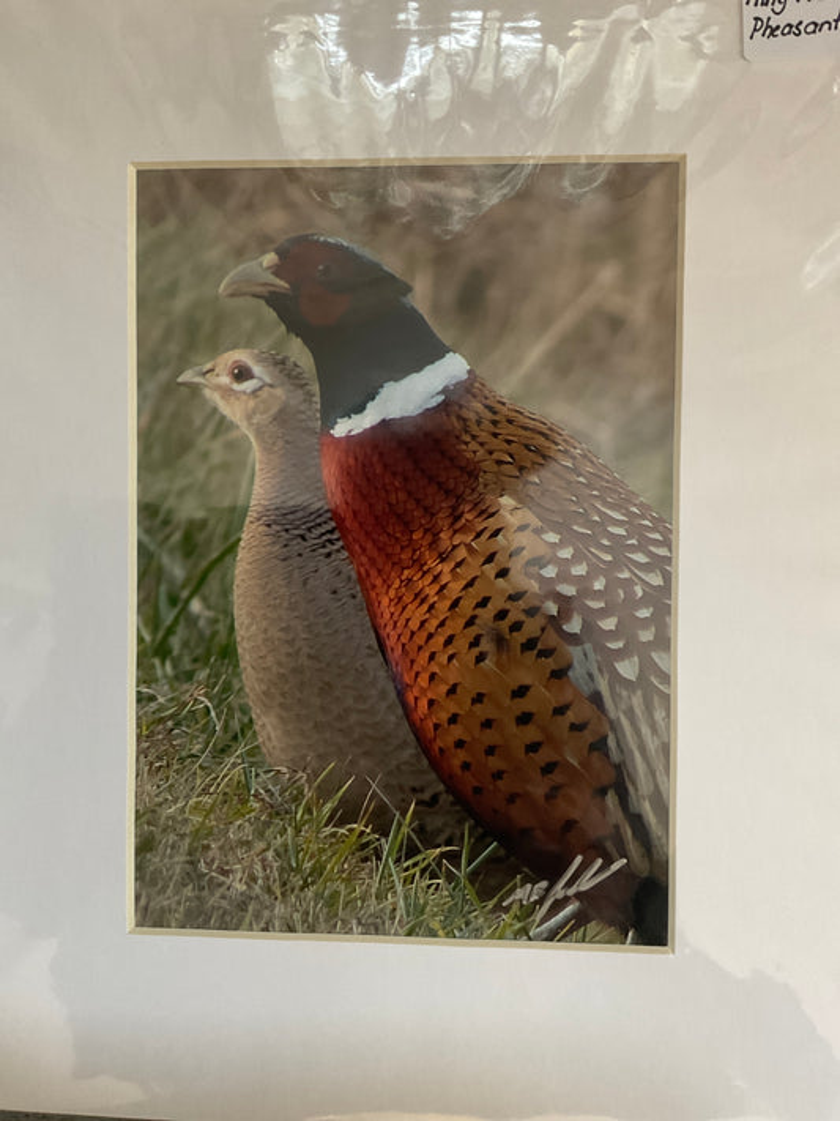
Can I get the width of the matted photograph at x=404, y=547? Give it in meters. 0.118 metres
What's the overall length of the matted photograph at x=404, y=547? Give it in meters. 0.172 metres
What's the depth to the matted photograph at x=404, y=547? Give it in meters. 0.282 metres
